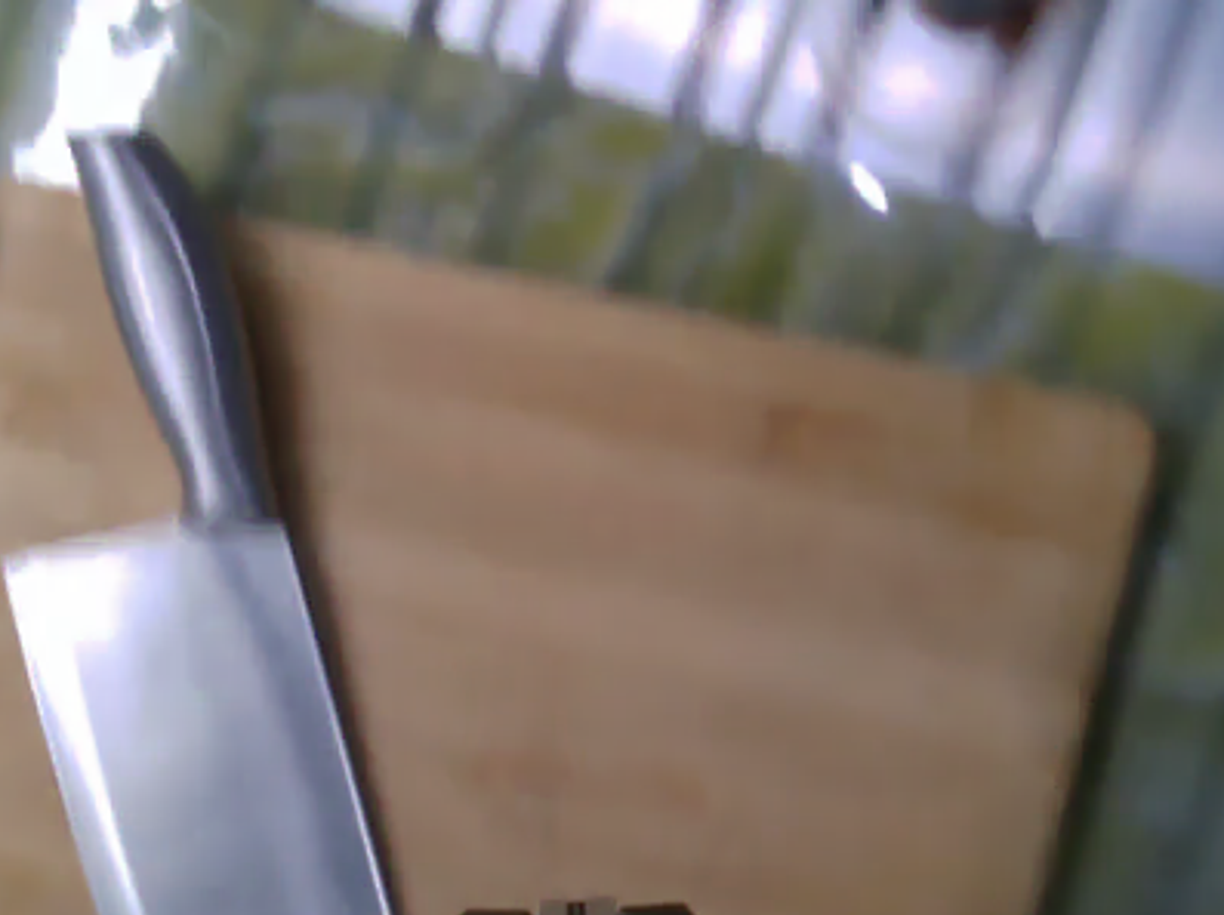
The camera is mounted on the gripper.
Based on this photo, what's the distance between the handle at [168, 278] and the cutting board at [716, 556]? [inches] 6.4 in
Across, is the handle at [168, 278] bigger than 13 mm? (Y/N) Y
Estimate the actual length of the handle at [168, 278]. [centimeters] 10.7 cm
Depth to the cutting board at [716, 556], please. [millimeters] 374 mm
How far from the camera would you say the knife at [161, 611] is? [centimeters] 38.3 cm
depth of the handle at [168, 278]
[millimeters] 365 mm
